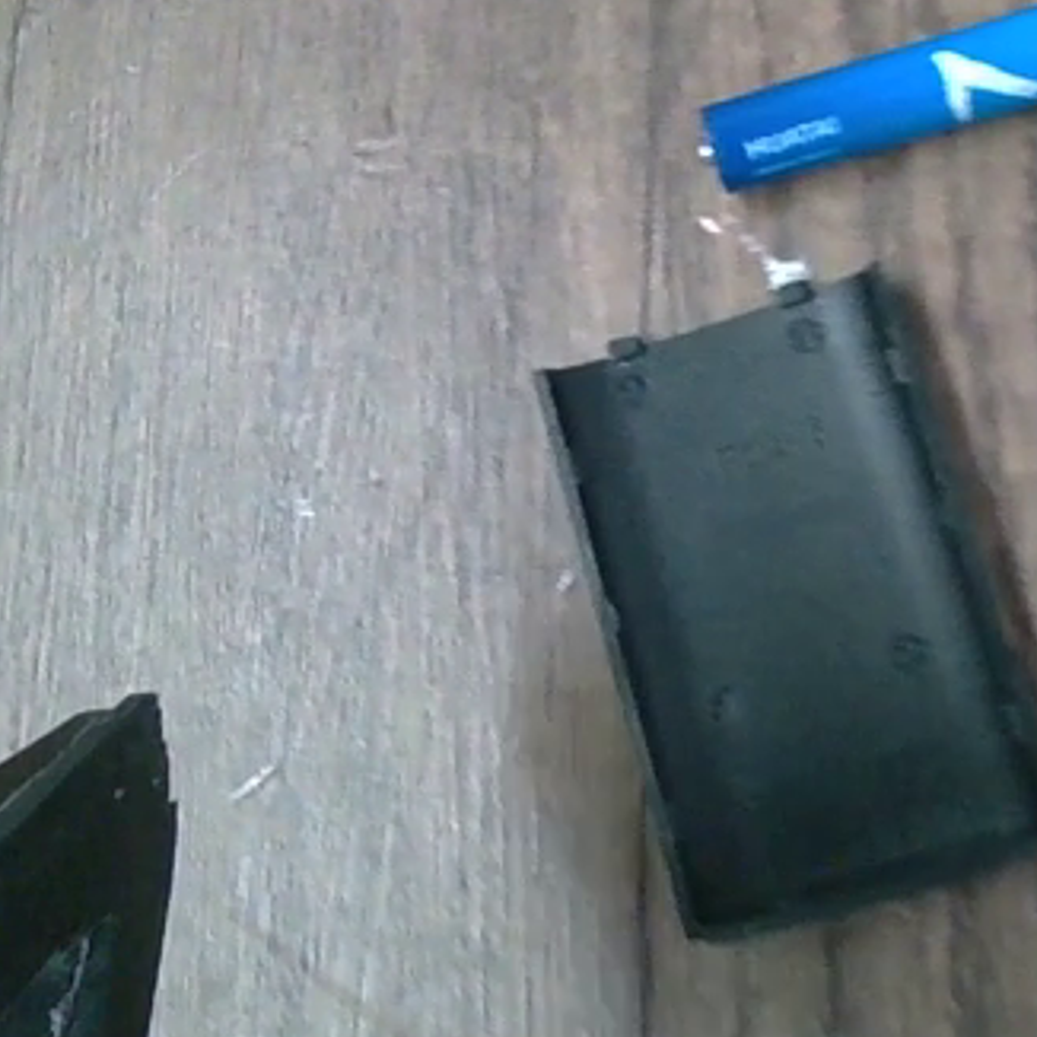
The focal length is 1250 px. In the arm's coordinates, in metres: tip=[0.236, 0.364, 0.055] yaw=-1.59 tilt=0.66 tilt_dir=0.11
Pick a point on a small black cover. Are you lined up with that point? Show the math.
Small black cover: at (828, 698)
Going straight down, the gripper lands at: (744, 738)
Gap right in the picture ≈ 0.009 m
Gap up in the picture ≈ 0.004 m
Picture right, in the arm's axes = (cos(yaw), sin(yaw)) = (cos(-1.59), sin(-1.59)) = (-0.019, -1.000)
Picture up, in the arm's axes = (-sin(yaw), cos(yaw)) = (1.000, -0.019)
Move = gap right × picture right + gap up × picture up = 0.009 × (-0.019, -1.000) + 0.004 × (1.000, -0.019) = (0.004, -0.009) m
Goal = tip + move = (0.236, 0.364) + (0.004, -0.009) = (0.240, 0.355) m
Distance to move = √(0.004² + (-0.009)²) = 0.010 m
Lined up (within 0.02 m)? 0.010 < 0.02, so yes
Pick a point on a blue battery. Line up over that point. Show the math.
Blue battery: at (984, 71)
Going straight down, the gripper lands at: (744, 738)
Gap right in the picture ≈ 0.027 m
Gap up in the picture ≈ 0.071 m
Picture right, in the arm's axes = (cos(yaw), sin(yaw)) = (cos(-1.59), sin(-1.59)) = (-0.019, -1.000)
Picture up, in the arm's axes = (-sin(yaw), cos(yaw)) = (1.000, -0.019)
Move = gap right × picture right + gap up × picture up = 0.027 × (-0.019, -1.000) + 0.071 × (1.000, -0.019) = (0.070, -0.028) m
Goal = tip + move = (0.236, 0.364) + (0.070, -0.028) = (0.306, 0.336) m
Distance to move = √(0.070² + (-0.028)²) = 0.075 m
Lined up before moving (within 0.02 m)? 0.075 ≥ 0.02, so no
